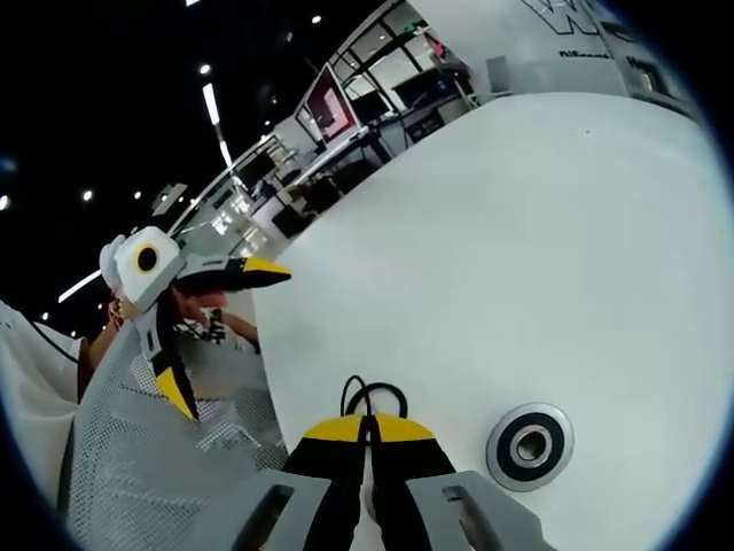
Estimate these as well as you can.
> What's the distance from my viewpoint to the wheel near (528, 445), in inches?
Approximately 3 inches.
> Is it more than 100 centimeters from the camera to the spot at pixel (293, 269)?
No.
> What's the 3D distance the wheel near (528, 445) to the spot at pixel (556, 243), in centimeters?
Approximately 15 centimeters.
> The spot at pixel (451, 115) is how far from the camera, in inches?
Approximately 65 inches.
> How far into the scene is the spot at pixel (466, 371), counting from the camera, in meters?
Approximately 0.13 meters.
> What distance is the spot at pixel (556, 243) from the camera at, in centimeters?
Approximately 15 centimeters.
